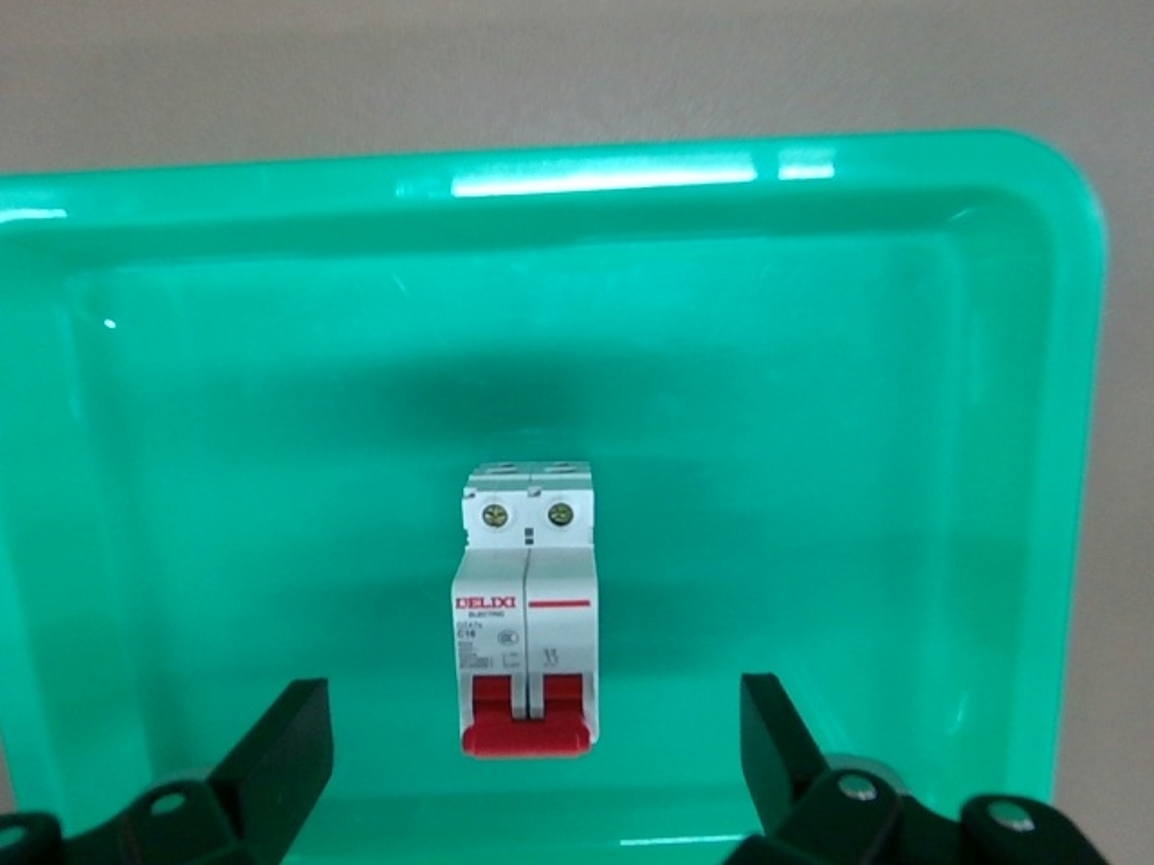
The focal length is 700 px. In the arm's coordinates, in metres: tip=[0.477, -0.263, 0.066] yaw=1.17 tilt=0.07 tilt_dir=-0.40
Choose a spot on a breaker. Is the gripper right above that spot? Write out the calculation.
Breaker: pixel (527, 611)
Going straight down, the gripper lands at: (537, 667)
Gap right in the image ≈ -0.003 m
Gap up in the image ≈ 0.015 m
Image right, in the arm's axes = (cos(yaw), sin(yaw)) = (cos(1.17), sin(1.17)) = (0.390, 0.921)
Image up, in the arm's axes = (-sin(yaw), cos(yaw)) = (-0.921, 0.390)
Move = gap right × image right + gap up × image up = -0.003 × (0.390, 0.921) + 0.015 × (-0.921, 0.390) = (-0.015, 0.003) m
Goal = tip + move = (0.477, -0.263) + (-0.015, 0.003) = (0.462, -0.260) m
Length of the move = √((-0.015)² + 0.003²) = 0.015 m
Lined up (within 0.02 m)? 0.015 < 0.02, so yes
